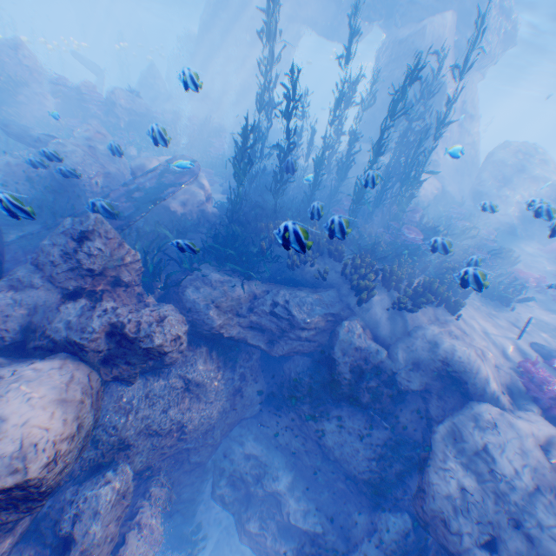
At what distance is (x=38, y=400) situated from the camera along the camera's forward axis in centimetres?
398

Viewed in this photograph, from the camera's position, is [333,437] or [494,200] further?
[494,200]

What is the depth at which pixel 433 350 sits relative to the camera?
296 inches

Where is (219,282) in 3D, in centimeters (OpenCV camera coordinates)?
(-179, 15, 850)

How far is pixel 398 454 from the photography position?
311 inches

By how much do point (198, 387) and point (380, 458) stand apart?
5610mm

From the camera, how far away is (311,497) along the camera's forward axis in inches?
369

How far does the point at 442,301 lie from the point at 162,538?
9.95 metres

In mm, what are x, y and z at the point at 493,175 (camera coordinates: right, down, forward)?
(13796, -6523, 17766)

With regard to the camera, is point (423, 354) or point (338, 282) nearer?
point (423, 354)

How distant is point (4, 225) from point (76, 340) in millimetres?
7460

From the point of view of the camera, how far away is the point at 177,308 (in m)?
7.47

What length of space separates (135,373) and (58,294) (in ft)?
7.10

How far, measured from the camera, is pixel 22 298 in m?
5.36

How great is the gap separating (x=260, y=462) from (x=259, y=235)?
814cm

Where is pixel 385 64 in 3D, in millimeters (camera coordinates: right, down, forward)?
(6941, -13797, 17984)

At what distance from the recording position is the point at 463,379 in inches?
280

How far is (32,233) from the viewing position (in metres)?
8.08

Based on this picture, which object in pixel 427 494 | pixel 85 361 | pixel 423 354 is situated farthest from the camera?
pixel 423 354

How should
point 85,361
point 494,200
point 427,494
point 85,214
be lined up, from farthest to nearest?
point 494,200
point 85,214
point 427,494
point 85,361

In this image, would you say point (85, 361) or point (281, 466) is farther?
point (281, 466)

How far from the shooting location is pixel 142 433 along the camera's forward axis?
6488 mm

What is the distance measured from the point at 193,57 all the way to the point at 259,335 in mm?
33369
